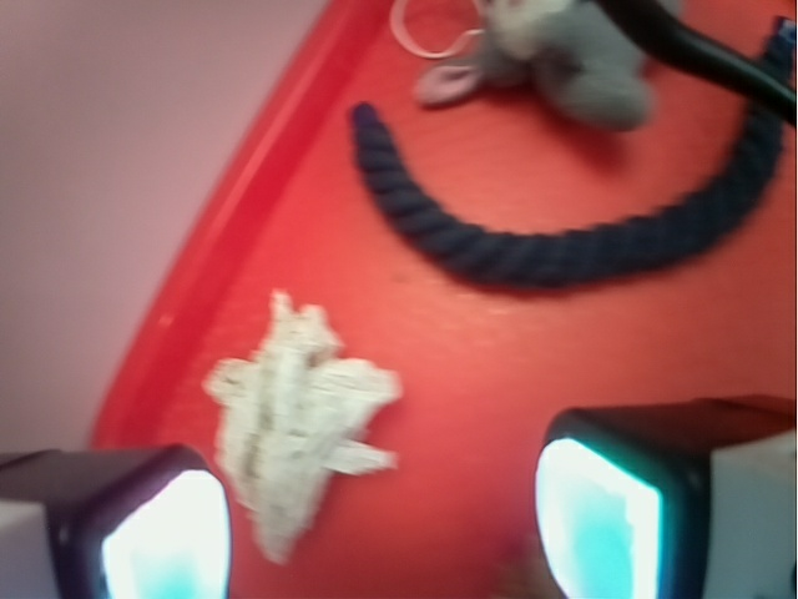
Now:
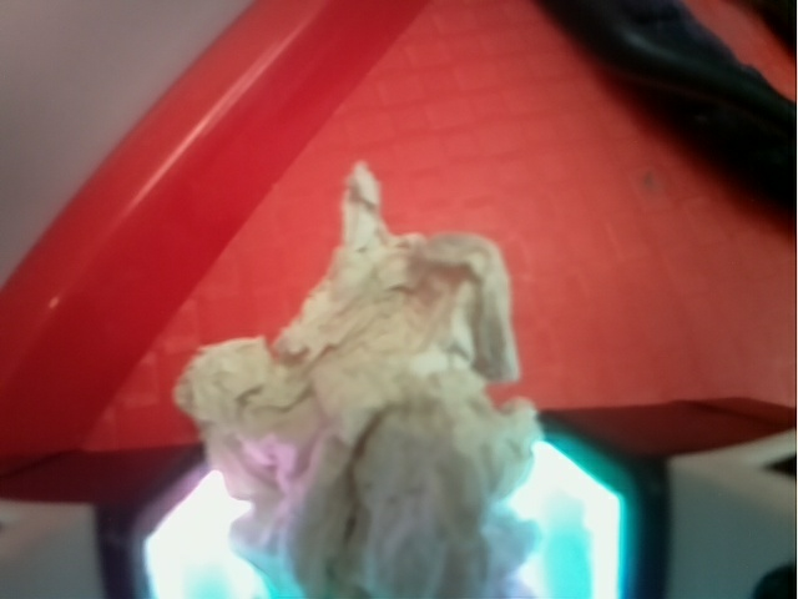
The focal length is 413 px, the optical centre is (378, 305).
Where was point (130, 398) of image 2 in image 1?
[183, 401]
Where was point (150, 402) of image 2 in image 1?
[190, 402]
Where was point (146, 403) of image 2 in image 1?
[189, 403]
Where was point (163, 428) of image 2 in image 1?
[196, 413]
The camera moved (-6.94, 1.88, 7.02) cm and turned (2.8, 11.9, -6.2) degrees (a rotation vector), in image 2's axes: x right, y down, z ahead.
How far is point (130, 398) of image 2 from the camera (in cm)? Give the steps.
Same point in image 1: (183, 401)
Lens distortion: too large to triangulate
Depth ≈ 6.4 cm
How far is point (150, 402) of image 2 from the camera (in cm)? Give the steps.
Same point in image 1: (190, 402)
Lens distortion: small
Without the rotation = (190, 402) rotated by (-2.8, -11.9, 6.2) degrees = (58, 409)
Parallax in x = 58 - 150 = -92 px
Pixels from centre = 58 - 378 = -320 px
Depth = (focal length · move right - pixels from centre · move ahead) / parallax = (413 · (-6.94) - (-320) · 7.02) / (-92) = (-2866.22 - (-2246.4)) / (-92) = -619.82 / (-92) = 6.7 cm
